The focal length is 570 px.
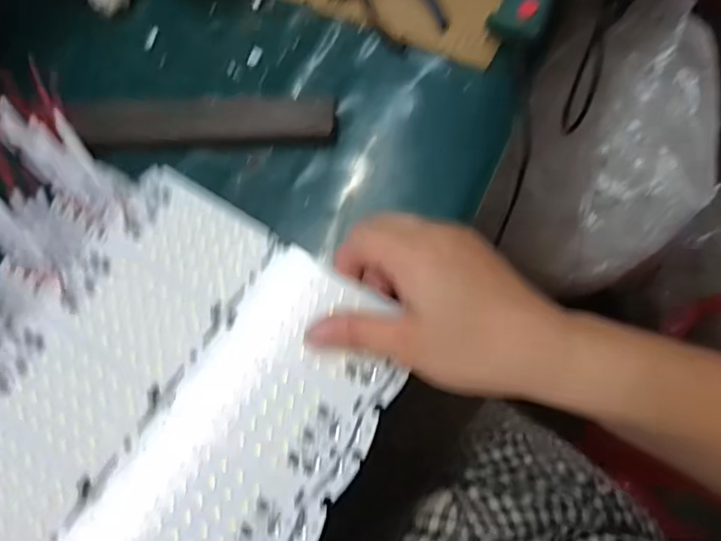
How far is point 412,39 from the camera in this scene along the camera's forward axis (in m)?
0.41

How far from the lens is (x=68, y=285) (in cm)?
32.4

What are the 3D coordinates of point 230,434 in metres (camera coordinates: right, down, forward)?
(-0.061, 0.078, 0.288)

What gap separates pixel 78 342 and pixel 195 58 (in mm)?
231

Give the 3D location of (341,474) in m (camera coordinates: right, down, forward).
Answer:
(-0.008, 0.099, 0.288)

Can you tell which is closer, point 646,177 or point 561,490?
point 561,490

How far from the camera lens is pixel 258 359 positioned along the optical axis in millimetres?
301

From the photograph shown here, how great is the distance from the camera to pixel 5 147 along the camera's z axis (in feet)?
1.33

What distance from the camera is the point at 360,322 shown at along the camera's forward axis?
11.28 inches

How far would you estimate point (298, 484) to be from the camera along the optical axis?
0.931ft

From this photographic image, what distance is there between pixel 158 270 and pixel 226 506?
0.13 metres

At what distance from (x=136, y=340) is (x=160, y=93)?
0.20 m

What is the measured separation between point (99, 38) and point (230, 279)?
248 millimetres

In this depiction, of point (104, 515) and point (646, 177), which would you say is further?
point (646, 177)

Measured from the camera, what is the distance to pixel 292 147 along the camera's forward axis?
16.10 inches

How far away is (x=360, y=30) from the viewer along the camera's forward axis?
1.379 feet

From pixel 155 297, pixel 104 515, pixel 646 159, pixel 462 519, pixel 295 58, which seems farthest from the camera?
pixel 646 159

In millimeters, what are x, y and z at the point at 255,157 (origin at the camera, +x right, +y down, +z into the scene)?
(-73, -81, 409)

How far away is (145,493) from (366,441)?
4.17 inches

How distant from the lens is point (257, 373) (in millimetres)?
298

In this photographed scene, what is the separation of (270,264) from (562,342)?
15.9 cm

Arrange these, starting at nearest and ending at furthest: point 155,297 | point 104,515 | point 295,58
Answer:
point 104,515 → point 155,297 → point 295,58

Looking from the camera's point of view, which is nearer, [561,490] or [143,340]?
[143,340]
